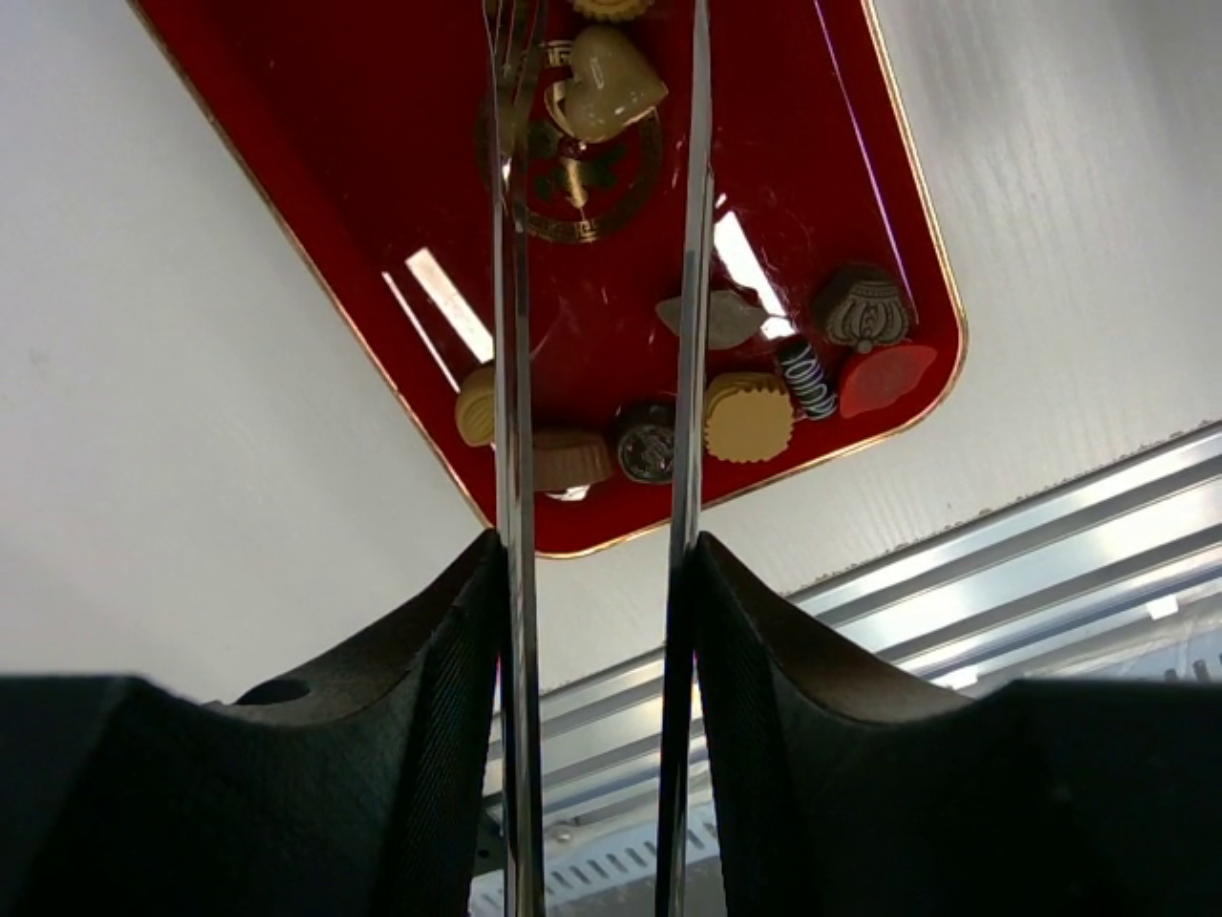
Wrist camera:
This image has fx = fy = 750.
Question: To get to the red tray located at (350, 113), must the cream heart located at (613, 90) move right or left in the picture?
Answer: Left.

Question: Assess: is the cream heart too wide for a finger spread of 0.057 m?
Answer: No.

